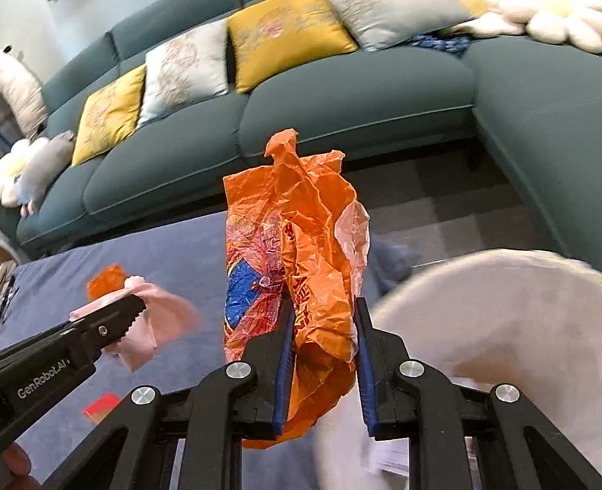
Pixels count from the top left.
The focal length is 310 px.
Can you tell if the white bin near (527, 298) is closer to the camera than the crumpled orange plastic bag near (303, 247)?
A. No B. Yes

A.

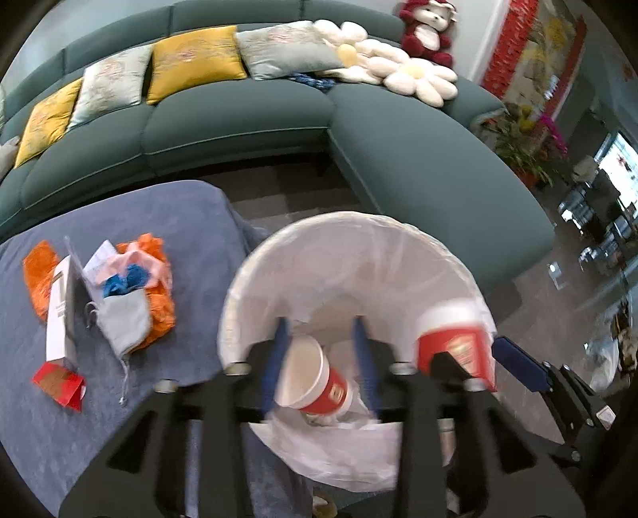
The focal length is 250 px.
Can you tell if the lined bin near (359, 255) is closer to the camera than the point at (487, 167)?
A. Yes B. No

A.

